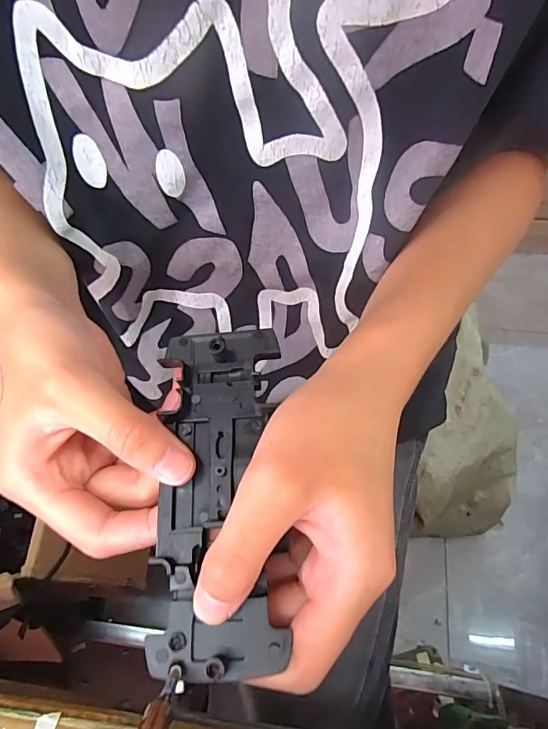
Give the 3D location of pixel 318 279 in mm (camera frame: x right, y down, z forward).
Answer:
(27, -49, 291)

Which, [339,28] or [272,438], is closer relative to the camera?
[272,438]

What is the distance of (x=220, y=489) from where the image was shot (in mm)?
168

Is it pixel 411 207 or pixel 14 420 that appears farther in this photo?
pixel 411 207

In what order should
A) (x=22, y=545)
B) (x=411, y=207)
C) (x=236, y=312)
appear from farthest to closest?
(x=22, y=545) > (x=236, y=312) > (x=411, y=207)

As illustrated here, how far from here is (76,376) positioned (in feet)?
0.543

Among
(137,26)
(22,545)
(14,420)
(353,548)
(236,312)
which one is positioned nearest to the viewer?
(353,548)

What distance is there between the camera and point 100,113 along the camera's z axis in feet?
0.757

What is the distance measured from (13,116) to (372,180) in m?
0.167

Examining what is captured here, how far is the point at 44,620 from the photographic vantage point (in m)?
0.528

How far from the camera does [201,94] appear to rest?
219 millimetres

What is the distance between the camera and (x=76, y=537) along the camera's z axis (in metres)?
0.164

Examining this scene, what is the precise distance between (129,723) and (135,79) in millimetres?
248

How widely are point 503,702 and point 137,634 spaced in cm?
53.7

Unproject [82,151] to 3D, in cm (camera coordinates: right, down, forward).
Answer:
(-9.5, -10.2, 24.6)

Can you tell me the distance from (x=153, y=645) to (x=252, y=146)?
217 millimetres

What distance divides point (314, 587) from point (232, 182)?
201mm

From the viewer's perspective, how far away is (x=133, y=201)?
261 millimetres

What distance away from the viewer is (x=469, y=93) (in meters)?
0.192

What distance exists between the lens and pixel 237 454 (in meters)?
0.174

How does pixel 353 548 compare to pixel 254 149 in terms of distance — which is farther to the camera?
pixel 254 149

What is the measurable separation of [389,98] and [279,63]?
1.91 inches

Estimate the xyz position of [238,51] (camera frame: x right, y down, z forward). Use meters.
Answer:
(-0.014, -0.124, 0.205)
